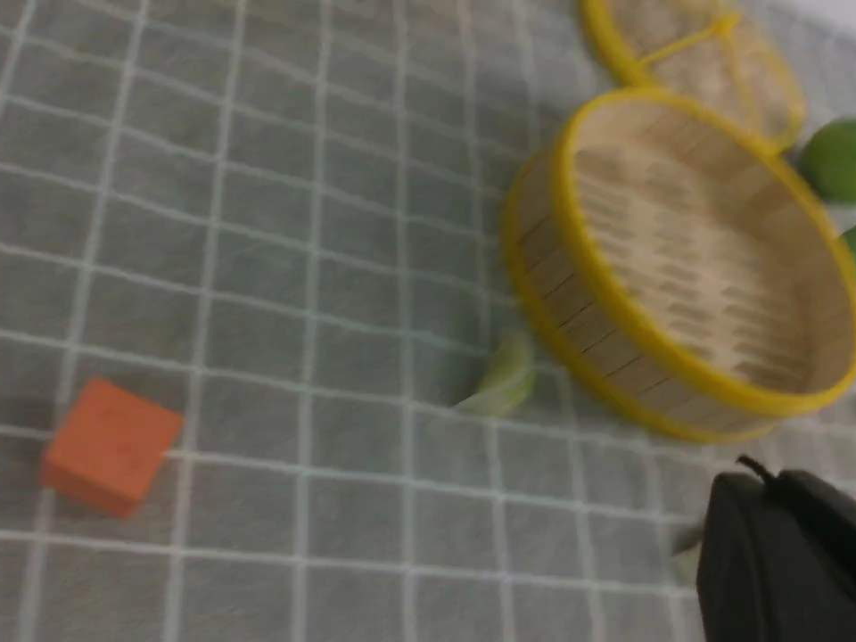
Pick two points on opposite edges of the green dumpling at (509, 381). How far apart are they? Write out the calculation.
Actual span ~ 2.4 cm
Opposite edges: (489, 367), (529, 395)
Span in the image = sqrt((529 - 489)**2 + (395 - 367)**2) = 49 px
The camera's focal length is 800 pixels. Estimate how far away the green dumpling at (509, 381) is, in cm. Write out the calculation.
Distance from the camera = focal length * actual span / span in the image = 800 * 2.4 / 49 = 39.2 cm
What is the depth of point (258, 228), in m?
0.370
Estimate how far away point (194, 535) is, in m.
0.308
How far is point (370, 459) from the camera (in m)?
0.349
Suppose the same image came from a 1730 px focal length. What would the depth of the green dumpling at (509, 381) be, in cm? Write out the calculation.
Distance from the camera = focal length * actual span / span in the image = 1730 * 2.4 / 49 = 84.7 cm
